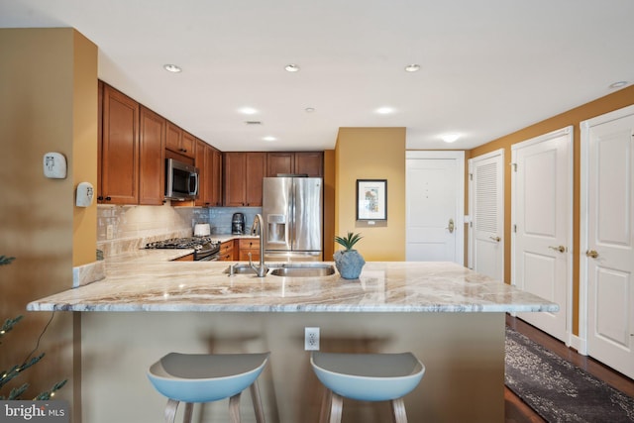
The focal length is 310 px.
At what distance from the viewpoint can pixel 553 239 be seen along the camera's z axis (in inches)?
124

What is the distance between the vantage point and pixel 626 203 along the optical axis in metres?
2.44

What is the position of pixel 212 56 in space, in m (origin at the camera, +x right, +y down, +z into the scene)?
(-0.65, -0.97, 1.95)

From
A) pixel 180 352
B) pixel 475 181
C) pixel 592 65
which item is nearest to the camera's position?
pixel 180 352

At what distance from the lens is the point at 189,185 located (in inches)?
144

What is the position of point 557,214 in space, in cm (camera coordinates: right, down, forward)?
(239, 3, 311)

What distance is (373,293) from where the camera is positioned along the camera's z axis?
1.51 meters

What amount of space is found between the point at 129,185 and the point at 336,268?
6.06 ft

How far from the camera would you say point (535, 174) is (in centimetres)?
343

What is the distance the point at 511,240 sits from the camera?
383cm

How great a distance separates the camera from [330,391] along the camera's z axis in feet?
4.36

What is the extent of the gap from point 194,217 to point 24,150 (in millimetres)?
3251

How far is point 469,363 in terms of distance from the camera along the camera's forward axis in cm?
163

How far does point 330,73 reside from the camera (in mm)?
2166

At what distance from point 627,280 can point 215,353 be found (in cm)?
304

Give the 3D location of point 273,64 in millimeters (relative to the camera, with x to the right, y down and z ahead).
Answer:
(-282, -960, 2049)

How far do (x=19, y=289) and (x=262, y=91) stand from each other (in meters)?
1.97

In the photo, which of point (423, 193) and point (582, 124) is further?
point (423, 193)

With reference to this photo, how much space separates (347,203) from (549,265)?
7.12ft

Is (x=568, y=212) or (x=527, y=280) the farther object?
(x=527, y=280)

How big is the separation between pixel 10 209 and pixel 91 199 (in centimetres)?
39

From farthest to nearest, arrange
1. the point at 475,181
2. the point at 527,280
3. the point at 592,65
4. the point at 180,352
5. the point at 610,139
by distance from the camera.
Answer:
the point at 475,181
the point at 527,280
the point at 610,139
the point at 592,65
the point at 180,352
